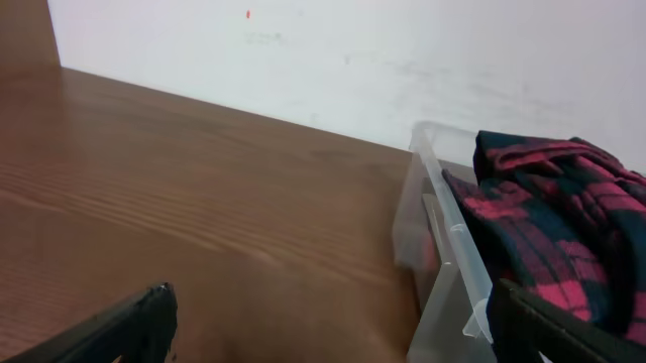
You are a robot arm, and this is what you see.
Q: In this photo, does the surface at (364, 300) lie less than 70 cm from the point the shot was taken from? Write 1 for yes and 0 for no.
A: 1
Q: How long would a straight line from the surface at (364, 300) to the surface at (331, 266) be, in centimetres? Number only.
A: 4.9
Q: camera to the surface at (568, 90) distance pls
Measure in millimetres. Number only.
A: 530
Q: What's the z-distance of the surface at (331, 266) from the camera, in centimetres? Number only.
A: 33.6
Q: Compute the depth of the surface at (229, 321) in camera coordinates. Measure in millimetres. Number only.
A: 262
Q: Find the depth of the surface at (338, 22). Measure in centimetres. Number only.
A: 52.0
